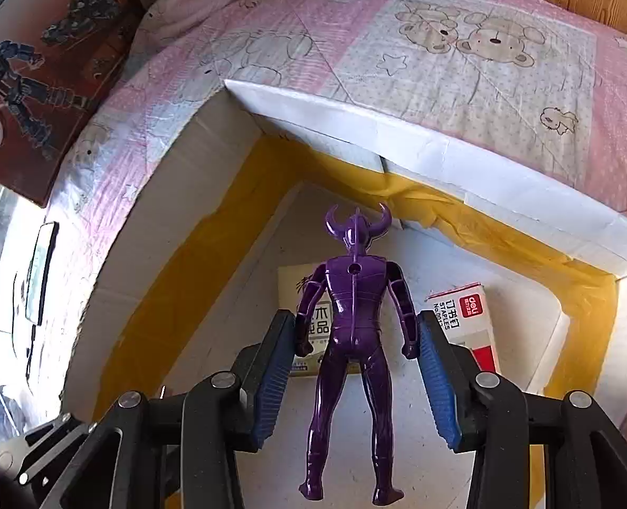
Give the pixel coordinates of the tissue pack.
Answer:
[319,316]

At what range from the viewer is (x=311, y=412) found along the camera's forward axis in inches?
8.24

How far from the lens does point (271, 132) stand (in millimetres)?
189

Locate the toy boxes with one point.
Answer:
(12, 51)

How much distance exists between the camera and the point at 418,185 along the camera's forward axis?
0.147 m

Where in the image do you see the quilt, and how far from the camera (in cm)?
[487, 51], 23.4 cm

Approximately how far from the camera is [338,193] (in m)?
0.230

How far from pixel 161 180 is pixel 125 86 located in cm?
41.7

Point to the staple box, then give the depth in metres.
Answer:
[466, 315], 0.177 metres

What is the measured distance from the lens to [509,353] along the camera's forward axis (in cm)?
17.1

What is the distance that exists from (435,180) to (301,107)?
6.9 cm

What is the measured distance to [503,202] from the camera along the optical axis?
0.369ft

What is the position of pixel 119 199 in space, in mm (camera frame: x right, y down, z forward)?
(-248, -65, 355)

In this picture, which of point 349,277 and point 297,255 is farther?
point 297,255

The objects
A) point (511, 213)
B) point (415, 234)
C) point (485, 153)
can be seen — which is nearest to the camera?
point (485, 153)

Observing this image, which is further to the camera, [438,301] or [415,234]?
[415,234]

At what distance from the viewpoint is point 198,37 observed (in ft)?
1.280

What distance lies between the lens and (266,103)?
14.8cm

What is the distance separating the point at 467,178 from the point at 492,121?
0.153m

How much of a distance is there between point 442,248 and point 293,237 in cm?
10.9

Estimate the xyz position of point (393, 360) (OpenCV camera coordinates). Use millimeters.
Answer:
(50, 70, 199)
